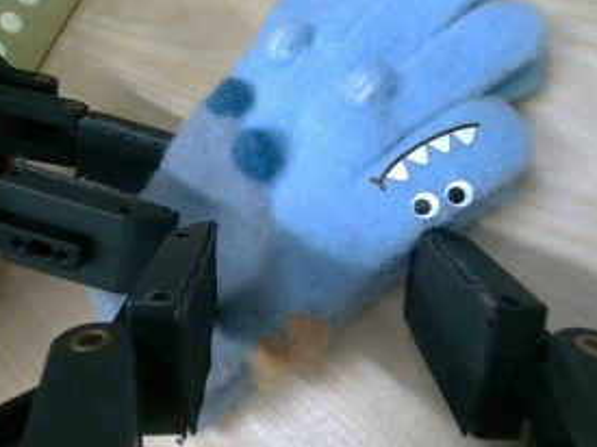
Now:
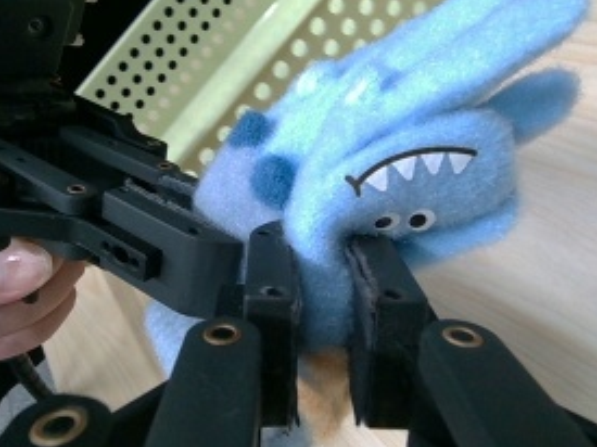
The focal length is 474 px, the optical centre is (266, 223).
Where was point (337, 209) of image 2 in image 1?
moved
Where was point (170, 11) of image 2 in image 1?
out of view
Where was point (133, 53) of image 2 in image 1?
out of view
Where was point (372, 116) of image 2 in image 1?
moved
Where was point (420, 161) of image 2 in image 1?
moved
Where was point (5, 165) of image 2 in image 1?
moved
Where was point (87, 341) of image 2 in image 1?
out of view
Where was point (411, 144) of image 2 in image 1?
moved
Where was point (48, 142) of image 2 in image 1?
moved
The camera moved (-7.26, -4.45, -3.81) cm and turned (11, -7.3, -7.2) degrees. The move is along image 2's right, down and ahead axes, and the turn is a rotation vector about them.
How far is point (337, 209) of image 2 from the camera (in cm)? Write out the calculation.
Match in image 1: it moved, so can't triangulate
Estimated depth: about 8.7 cm
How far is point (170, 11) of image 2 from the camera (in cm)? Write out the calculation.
Match in image 1: out of view, so can't triangulate
Estimated depth: about 40.2 cm
